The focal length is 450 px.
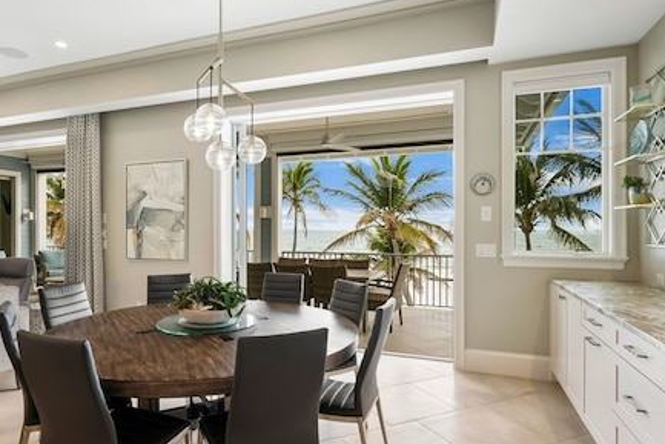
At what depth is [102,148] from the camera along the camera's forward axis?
18.0 feet

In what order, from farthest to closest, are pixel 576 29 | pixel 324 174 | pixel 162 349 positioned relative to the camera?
1. pixel 324 174
2. pixel 576 29
3. pixel 162 349

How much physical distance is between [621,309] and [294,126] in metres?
6.18

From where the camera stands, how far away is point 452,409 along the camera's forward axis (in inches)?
128

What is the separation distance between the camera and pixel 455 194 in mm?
4181

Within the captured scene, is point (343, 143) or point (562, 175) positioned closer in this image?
point (562, 175)

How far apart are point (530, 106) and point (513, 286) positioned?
1.54m

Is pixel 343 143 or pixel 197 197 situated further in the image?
pixel 343 143

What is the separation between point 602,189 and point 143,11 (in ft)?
13.2

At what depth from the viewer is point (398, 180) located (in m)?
8.23

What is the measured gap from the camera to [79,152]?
5463 millimetres

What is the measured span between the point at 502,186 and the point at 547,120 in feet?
2.14

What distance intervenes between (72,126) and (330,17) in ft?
12.0

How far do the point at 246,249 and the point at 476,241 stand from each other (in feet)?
8.37

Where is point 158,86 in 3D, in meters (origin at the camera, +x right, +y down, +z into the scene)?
(-1.85, -1.43, 4.69)

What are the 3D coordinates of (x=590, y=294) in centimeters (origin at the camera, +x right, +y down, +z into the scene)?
(160, 45, 296)

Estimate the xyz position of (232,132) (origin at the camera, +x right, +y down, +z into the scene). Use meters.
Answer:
(-1.16, -1.02, 5.15)

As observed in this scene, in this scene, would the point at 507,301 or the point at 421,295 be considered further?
the point at 421,295

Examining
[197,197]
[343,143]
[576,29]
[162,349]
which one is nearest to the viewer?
[162,349]

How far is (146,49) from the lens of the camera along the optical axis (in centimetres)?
445

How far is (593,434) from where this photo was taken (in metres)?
2.59

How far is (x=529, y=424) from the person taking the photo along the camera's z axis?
302 cm

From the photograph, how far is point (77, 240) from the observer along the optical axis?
214 inches
